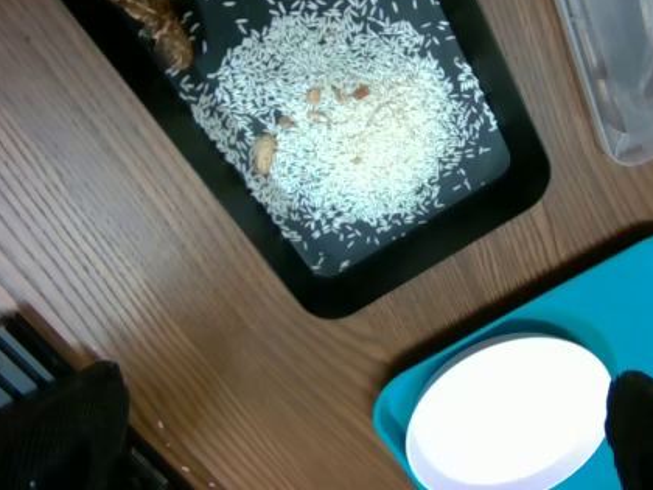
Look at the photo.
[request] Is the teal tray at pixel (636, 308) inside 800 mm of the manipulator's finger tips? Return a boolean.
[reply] true
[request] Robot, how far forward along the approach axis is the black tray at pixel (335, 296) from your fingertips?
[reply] The along-axis distance from the fingertips to the black tray at pixel (335, 296) works out to 229 mm.
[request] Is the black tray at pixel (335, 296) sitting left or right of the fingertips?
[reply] In this image, the black tray at pixel (335, 296) sits on the gripper's left.
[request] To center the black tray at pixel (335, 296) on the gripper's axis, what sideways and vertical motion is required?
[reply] The in-plane displacement from the gripper axis to the black tray at pixel (335, 296) amounts to 26 mm left and 142 mm down.
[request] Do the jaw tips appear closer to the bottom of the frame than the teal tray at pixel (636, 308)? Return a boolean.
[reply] True.
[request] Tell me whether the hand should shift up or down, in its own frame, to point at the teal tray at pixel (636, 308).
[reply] To aim directly at the teal tray at pixel (636, 308), the end effector must shift, in its own frame, down.
